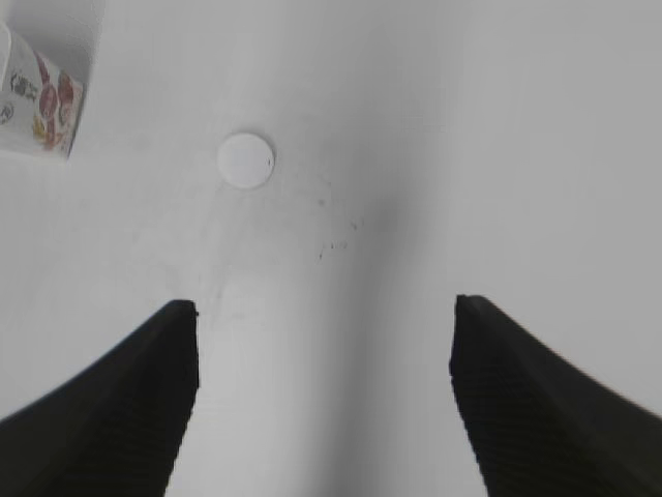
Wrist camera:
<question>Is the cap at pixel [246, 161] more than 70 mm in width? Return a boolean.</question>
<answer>false</answer>
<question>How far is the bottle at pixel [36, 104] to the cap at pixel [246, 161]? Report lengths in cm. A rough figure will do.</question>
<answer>Estimated: 13 cm.</answer>
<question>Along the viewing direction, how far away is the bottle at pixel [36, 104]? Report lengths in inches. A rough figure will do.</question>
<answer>Roughly 11 in from the viewpoint.</answer>
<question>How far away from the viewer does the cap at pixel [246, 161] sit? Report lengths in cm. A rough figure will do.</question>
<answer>The cap at pixel [246, 161] sits about 35 cm away.</answer>
